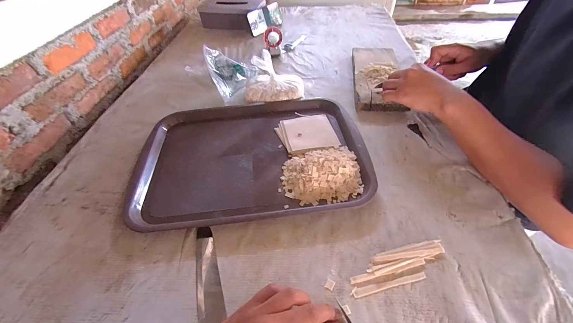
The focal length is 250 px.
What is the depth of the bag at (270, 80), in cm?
60.0
